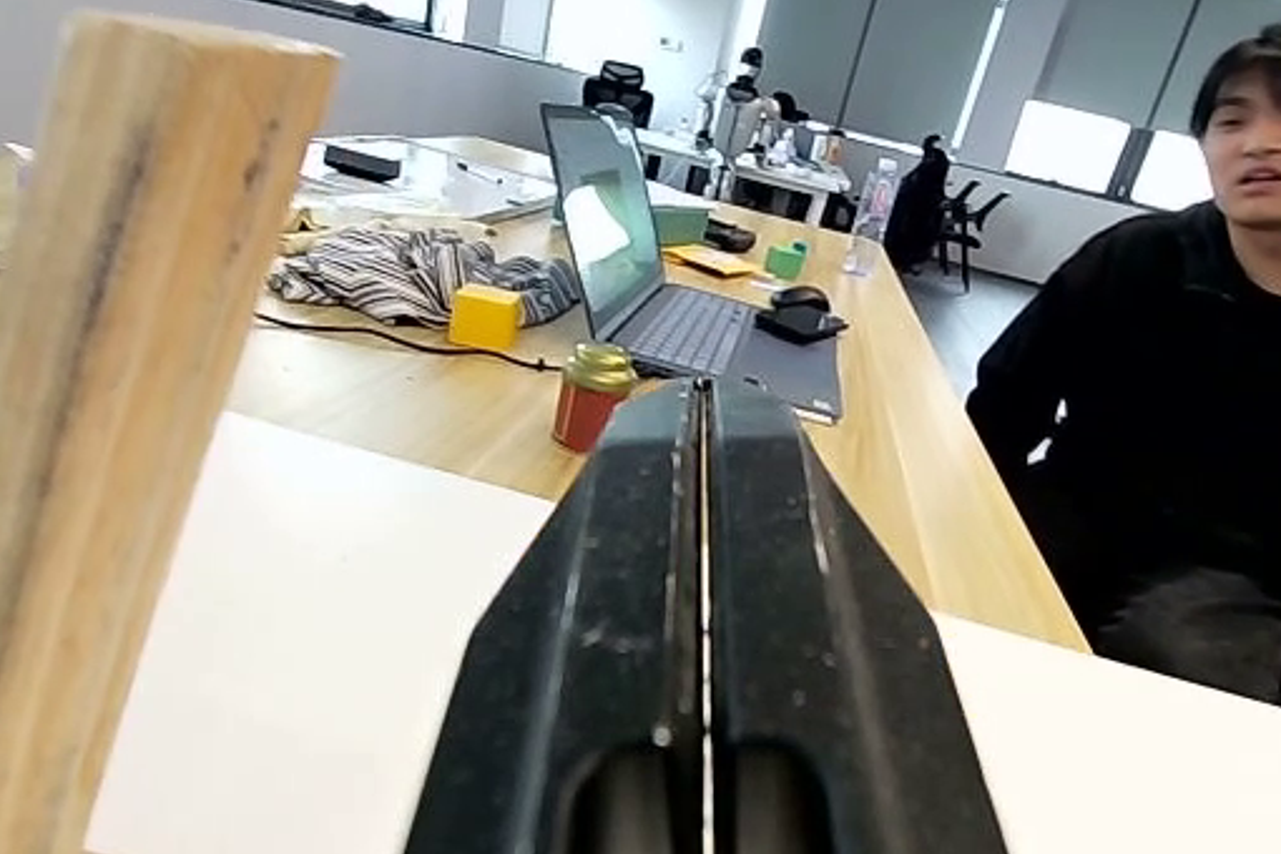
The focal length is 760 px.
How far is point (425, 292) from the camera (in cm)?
73.7
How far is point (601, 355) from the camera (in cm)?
55.9
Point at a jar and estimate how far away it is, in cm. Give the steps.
Location: (601, 378)
Edge pixels: (560, 443), (617, 348)
Span in the image = √((617 − 560)² + (443 − 348)²) = 111 px
Real span ≈ 8.1 cm
Depth = focal length × real span / span in the image = 760 × 8.1 / 111 = 55.5 cm
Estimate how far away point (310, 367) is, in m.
0.593
